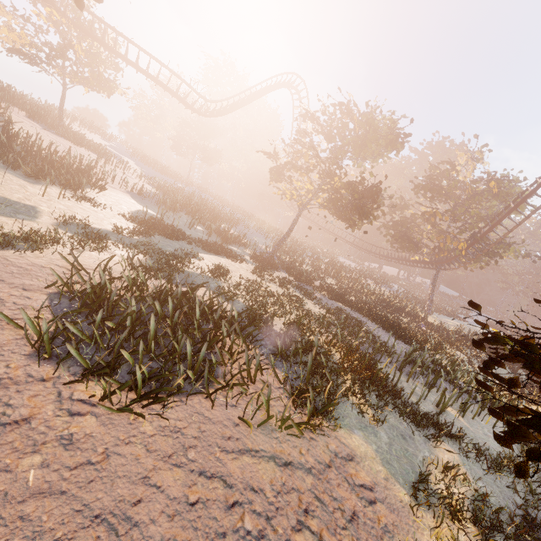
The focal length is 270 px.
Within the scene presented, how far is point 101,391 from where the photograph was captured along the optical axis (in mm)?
4379

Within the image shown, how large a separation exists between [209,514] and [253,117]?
61326mm

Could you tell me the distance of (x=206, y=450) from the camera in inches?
165

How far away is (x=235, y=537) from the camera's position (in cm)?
334

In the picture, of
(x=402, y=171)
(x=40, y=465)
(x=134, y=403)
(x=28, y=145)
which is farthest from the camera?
(x=402, y=171)

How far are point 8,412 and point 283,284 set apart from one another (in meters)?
14.0

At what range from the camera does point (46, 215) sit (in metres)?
10.8

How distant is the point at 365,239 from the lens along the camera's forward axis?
257ft

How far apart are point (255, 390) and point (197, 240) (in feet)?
43.2

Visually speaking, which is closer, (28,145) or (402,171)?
(28,145)

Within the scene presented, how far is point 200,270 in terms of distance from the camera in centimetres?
1301

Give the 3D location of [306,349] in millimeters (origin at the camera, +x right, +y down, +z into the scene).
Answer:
(1207, 2655, 9086)

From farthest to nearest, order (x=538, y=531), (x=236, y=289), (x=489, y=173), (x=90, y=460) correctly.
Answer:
(x=489, y=173) > (x=236, y=289) > (x=538, y=531) > (x=90, y=460)

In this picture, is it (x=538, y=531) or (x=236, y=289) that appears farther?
(x=236, y=289)

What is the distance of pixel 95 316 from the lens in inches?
222

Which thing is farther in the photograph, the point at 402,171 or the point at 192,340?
the point at 402,171

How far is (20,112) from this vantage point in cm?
2378

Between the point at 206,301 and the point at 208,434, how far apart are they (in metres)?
5.04

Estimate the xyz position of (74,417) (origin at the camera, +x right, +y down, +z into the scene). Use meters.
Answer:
(-2.75, 2.06, 3.80)

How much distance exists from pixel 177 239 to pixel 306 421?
43.7 feet

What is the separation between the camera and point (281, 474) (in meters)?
4.45

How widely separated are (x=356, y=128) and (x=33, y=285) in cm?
2307

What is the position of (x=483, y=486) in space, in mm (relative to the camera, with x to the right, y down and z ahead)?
(4778, 4834, 6055)
